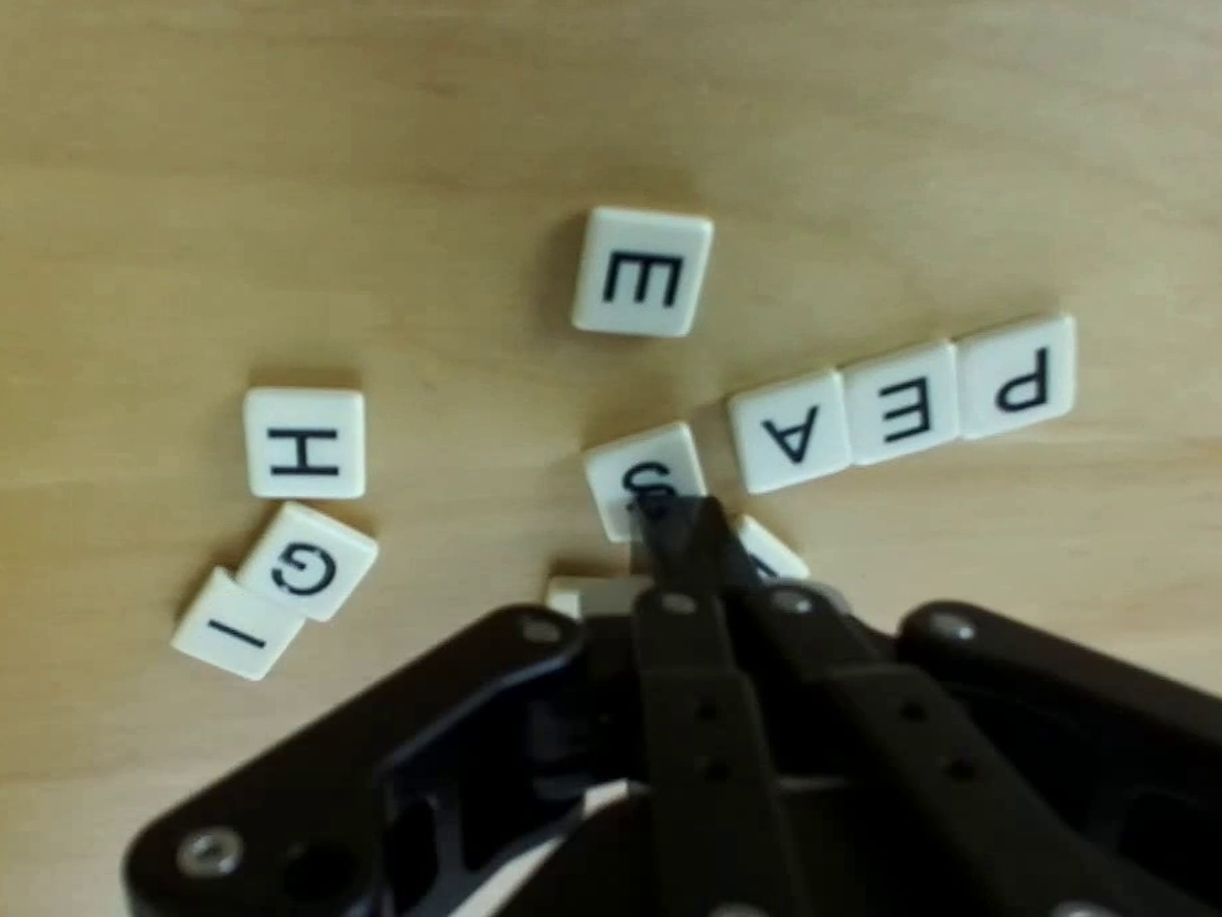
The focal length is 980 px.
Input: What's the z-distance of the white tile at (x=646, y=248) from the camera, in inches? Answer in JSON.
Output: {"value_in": 5.8}
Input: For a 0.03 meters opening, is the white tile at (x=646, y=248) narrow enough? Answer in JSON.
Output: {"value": true}
